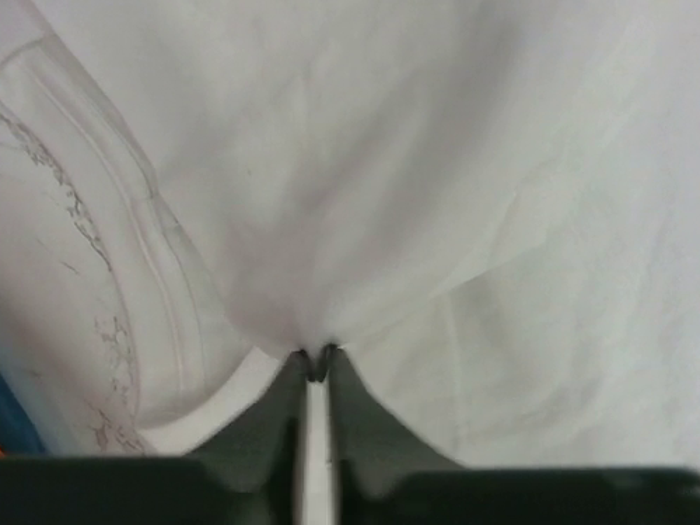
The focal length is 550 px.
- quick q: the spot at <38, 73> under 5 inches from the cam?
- Nope
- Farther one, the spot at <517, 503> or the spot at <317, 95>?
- The spot at <317, 95>
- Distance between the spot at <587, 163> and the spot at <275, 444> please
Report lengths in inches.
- 6 inches
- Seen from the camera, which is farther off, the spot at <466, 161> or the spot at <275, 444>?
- The spot at <466, 161>
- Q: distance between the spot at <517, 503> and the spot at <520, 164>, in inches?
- 7 inches
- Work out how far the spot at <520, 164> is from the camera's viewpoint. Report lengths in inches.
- 7 inches
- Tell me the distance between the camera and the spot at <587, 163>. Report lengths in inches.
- 8 inches
